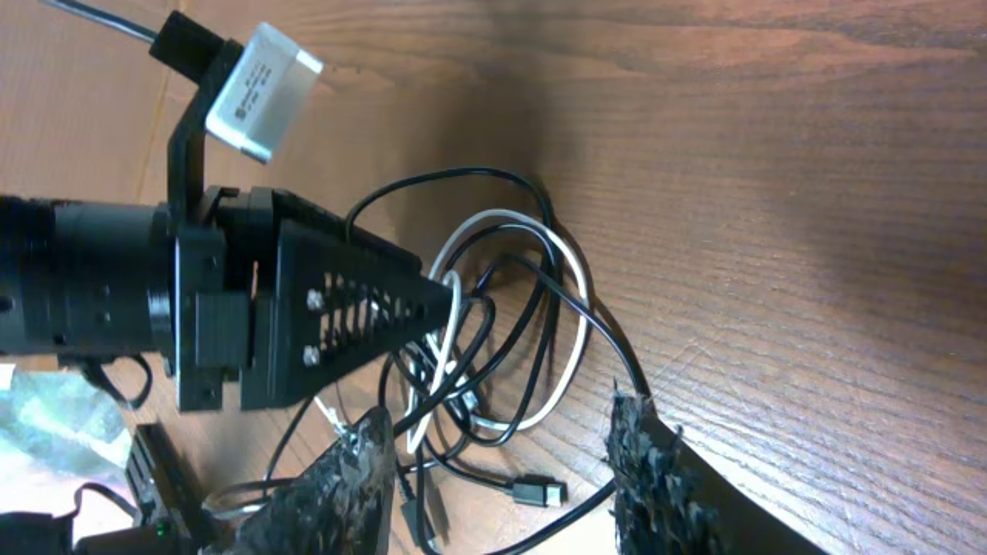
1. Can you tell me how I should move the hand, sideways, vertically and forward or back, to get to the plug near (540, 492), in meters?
0.021 m right, 0.097 m down, 0.079 m forward
